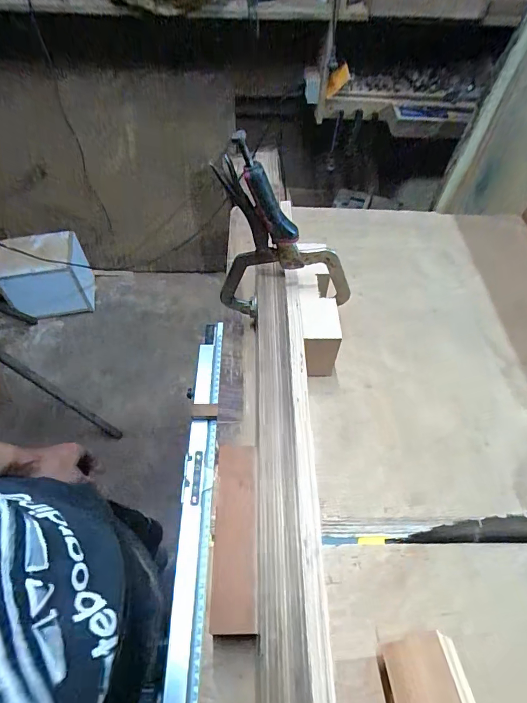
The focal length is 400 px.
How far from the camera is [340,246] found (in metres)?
0.685

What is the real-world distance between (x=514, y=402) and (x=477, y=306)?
160 millimetres

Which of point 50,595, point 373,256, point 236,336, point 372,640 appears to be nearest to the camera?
point 50,595

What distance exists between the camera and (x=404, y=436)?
0.491 meters

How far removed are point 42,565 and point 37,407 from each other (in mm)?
1105

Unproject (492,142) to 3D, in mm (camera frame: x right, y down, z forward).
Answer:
(786, -718, 1360)

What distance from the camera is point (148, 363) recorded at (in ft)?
6.024

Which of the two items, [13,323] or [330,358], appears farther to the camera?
[13,323]

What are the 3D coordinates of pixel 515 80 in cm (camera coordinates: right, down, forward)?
(77.7, -83.3, 122.1)

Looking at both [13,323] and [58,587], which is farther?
[13,323]

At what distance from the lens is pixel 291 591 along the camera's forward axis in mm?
321

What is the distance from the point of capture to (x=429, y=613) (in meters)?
0.390

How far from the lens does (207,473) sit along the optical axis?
1.631 feet

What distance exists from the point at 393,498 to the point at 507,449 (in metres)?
0.166

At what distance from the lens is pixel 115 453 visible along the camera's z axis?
1344 mm

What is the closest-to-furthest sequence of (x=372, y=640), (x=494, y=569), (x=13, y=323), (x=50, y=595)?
(x=50, y=595) → (x=372, y=640) → (x=494, y=569) → (x=13, y=323)

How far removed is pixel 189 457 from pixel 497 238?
24.43 inches

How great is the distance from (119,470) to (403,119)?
1.602m

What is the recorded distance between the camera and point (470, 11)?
1173mm

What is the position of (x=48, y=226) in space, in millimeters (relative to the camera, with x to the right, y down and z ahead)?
(-956, -554, 1762)

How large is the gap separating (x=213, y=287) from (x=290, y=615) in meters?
1.676

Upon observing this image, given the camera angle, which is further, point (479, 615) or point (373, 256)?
point (373, 256)

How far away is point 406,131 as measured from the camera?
4.996 ft
